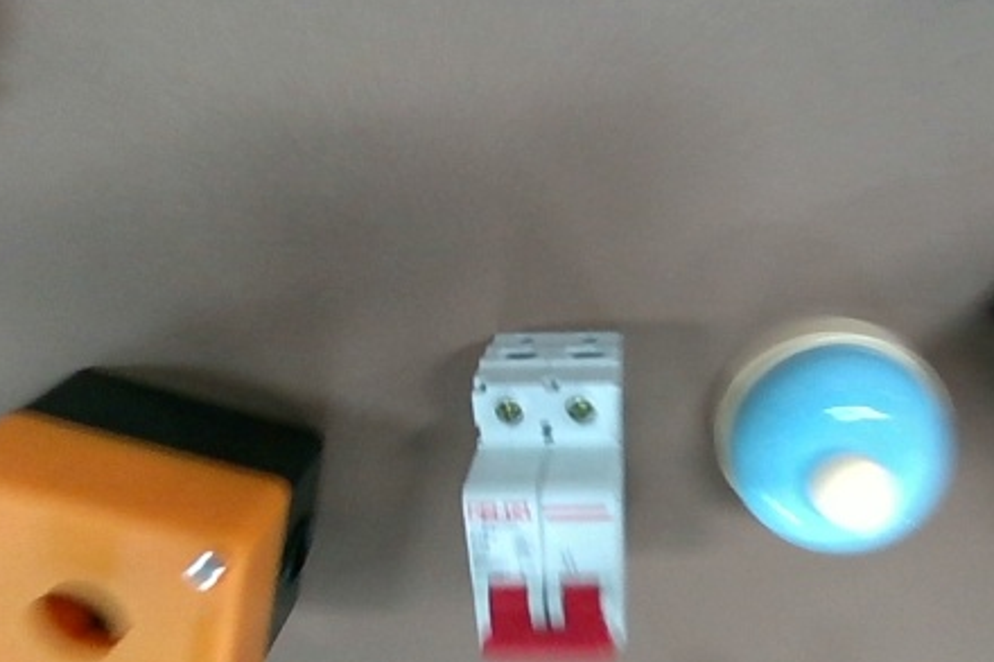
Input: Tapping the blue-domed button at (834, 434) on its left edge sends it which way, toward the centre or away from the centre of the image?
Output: away from the centre
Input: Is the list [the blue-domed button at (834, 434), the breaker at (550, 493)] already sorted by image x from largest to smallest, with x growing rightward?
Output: yes
